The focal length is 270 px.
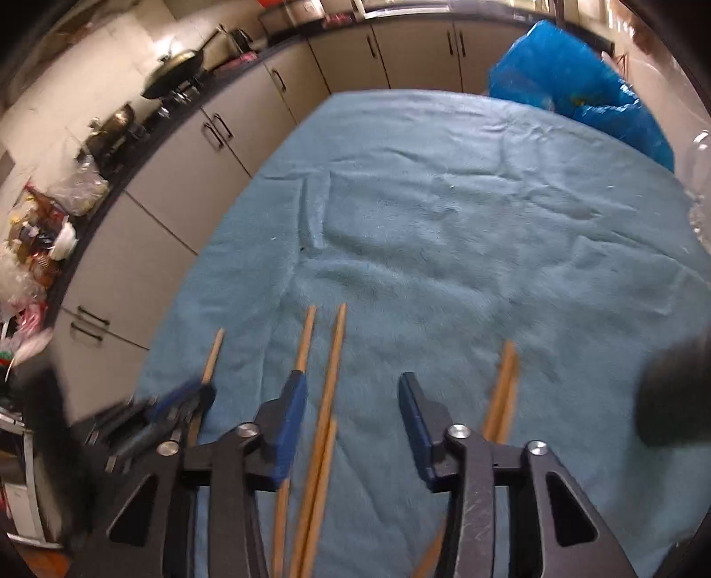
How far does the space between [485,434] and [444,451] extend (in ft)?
0.275

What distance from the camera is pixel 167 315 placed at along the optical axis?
0.805 ft

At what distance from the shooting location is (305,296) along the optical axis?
8.09 inches

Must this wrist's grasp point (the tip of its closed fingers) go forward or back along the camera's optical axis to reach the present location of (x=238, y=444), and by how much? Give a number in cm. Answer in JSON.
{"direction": "back", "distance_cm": 6.0}

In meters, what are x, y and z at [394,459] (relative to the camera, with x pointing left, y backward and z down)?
(-0.026, -0.143, 0.090)

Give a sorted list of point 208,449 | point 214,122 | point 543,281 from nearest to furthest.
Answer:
1. point 208,449
2. point 543,281
3. point 214,122

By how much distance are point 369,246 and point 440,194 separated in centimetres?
8.0

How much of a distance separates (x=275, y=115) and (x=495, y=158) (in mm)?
1114

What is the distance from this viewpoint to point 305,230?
0.769 ft

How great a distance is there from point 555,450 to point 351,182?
0.277m

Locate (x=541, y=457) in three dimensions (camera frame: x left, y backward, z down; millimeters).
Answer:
(-59, -58, 46)

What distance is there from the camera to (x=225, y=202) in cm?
91.4

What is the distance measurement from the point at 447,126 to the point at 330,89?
1363mm

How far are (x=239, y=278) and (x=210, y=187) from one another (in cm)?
82.6

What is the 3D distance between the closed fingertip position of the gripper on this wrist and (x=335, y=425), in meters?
0.050

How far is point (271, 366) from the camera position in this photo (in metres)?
0.190

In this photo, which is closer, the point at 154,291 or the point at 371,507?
the point at 371,507

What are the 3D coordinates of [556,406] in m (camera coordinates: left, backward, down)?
(-0.128, -0.125, 0.061)

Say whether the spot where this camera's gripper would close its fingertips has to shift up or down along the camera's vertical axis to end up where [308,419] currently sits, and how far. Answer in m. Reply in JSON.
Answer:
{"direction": "down", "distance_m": 0.037}

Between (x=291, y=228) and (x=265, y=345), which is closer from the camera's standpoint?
(x=265, y=345)

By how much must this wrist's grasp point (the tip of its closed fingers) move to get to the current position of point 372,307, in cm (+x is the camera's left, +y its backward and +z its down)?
(-1.4, -5.8, -3.7)

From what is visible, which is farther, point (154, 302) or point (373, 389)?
point (154, 302)

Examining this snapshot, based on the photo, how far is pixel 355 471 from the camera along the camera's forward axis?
146 millimetres

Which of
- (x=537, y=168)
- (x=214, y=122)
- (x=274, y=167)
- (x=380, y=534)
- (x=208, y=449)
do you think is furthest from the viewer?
(x=214, y=122)

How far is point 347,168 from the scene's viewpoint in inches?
10.16

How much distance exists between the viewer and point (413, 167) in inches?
9.21

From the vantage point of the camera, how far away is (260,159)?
3.227ft
